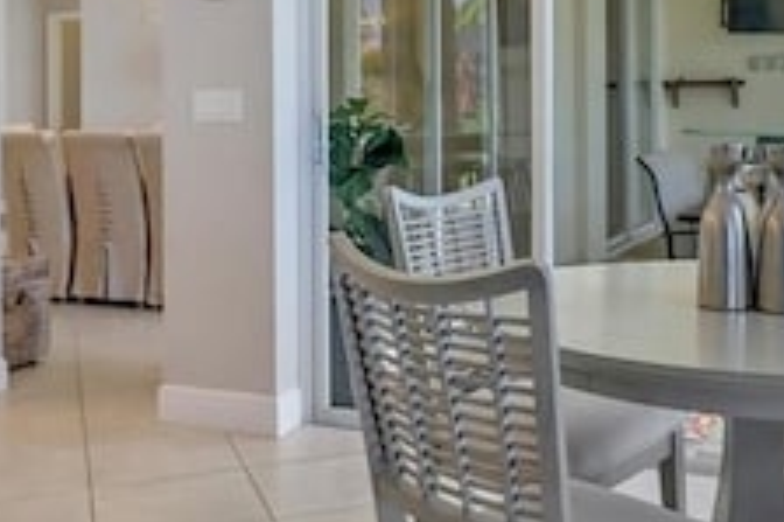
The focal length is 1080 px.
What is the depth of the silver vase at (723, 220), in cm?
201.1
